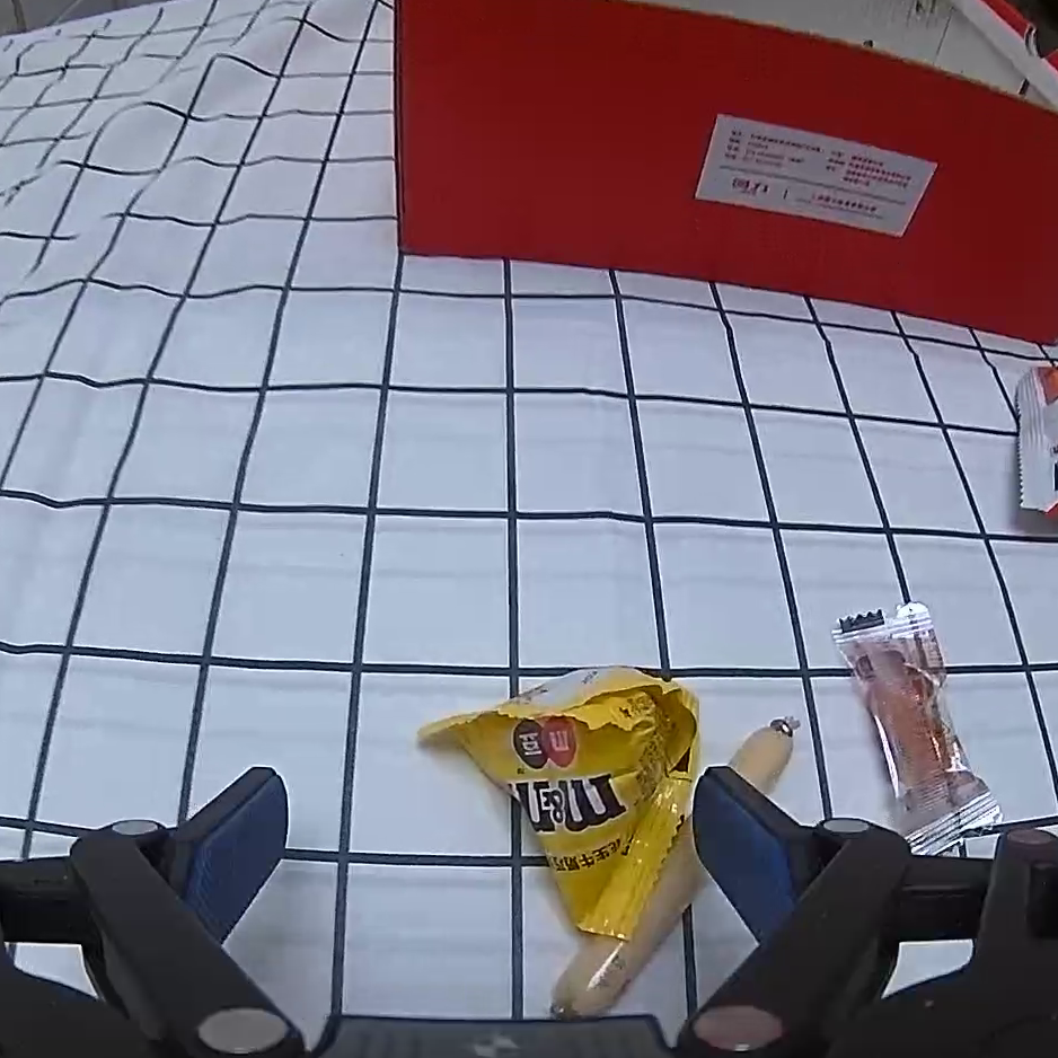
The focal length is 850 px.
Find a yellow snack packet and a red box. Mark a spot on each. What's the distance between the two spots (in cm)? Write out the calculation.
Yellow snack packet: at (591, 752), depth ≈ 15.4 cm
Red box: at (635, 80), depth ≈ 22.1 cm
Difference across the image ≈ 18.5 cm
Depth difference = 22.1 − 15.4 = 6.7 cm
Distance = √(difference across the image² + depth difference²) = √(18.5² + 6.7²) = 19.7 cm
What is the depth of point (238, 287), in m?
0.276
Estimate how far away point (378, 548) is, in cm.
22.2
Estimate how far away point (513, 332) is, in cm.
27.0
